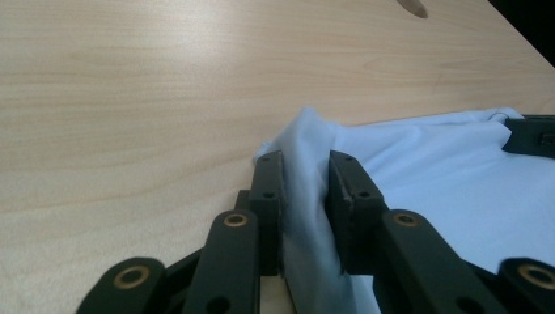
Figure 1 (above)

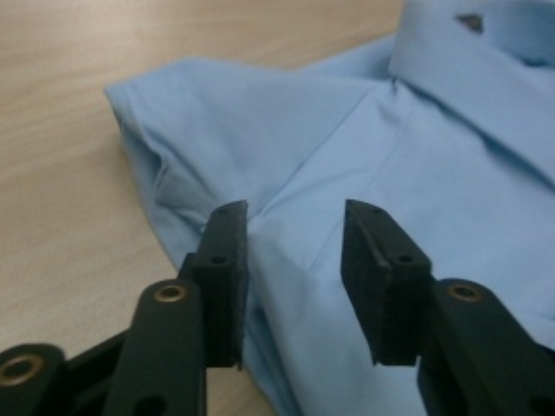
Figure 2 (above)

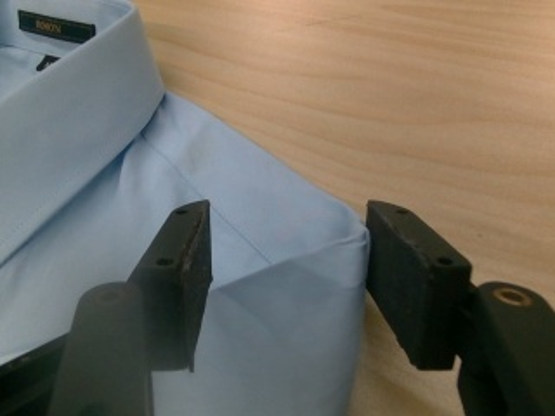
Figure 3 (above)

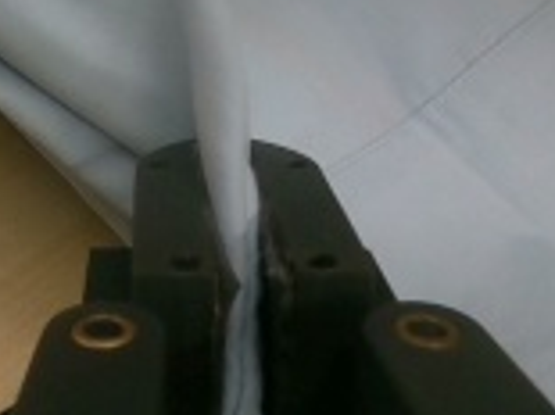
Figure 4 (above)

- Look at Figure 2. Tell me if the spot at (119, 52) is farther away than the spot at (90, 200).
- Yes
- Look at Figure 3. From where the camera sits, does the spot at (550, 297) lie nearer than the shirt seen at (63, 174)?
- Yes
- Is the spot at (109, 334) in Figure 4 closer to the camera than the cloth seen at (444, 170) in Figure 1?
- Yes
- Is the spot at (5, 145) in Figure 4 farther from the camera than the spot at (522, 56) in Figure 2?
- No
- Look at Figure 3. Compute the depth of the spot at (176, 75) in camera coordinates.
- ~0.191 metres
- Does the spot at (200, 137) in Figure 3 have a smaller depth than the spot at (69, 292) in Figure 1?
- No
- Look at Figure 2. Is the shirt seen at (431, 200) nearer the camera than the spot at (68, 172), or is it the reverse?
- The spot at (68, 172)
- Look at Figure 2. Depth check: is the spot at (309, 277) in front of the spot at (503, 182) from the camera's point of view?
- Yes
